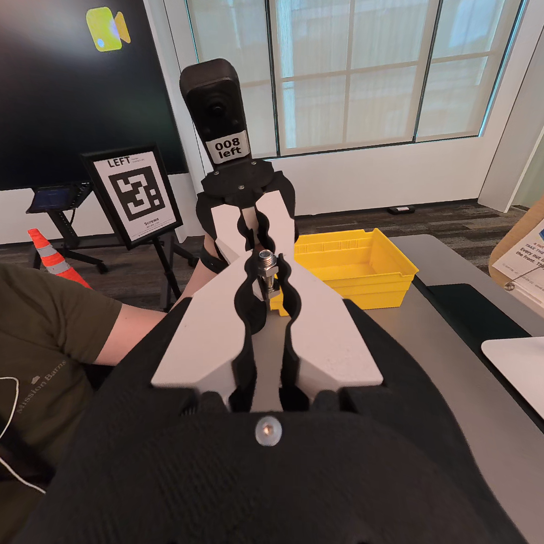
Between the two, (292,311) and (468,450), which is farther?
(292,311)

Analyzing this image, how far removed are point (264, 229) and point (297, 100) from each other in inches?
111.91

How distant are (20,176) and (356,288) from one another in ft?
6.548

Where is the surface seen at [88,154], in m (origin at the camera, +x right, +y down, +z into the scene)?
(-0.529, -0.340, 0.659)

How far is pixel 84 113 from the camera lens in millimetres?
1194

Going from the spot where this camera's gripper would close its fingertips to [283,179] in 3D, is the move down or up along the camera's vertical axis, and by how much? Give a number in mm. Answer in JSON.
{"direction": "up", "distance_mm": 77}

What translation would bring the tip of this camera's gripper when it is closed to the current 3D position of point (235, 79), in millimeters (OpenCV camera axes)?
(-25, -131, 17)

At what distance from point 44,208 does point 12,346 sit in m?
1.528

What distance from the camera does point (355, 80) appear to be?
2341mm

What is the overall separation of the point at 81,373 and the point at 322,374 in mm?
468

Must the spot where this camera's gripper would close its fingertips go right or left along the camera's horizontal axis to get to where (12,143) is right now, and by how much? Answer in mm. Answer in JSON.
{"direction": "left", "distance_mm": 1436}

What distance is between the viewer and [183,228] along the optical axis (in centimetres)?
279.5

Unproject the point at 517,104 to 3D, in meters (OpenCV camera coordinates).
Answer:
(2.501, -1.702, 2.322)

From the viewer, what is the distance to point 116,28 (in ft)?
3.350

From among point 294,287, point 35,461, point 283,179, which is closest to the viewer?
point 294,287

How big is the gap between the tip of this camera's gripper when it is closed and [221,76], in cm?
13.6

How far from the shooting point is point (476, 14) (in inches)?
81.98

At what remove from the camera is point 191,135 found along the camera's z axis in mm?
2408

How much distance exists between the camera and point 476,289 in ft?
1.717

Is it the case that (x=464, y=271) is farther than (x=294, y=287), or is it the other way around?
(x=464, y=271)

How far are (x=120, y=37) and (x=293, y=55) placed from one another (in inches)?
72.16

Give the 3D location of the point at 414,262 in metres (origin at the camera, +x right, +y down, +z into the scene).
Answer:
(0.396, -0.026, 0.635)

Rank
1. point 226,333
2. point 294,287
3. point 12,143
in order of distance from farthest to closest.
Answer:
point 12,143 → point 294,287 → point 226,333

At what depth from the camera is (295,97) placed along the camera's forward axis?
95.07 inches

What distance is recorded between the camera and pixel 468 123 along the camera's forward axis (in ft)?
8.269

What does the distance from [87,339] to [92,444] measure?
1.280ft

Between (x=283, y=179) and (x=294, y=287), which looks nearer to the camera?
(x=294, y=287)
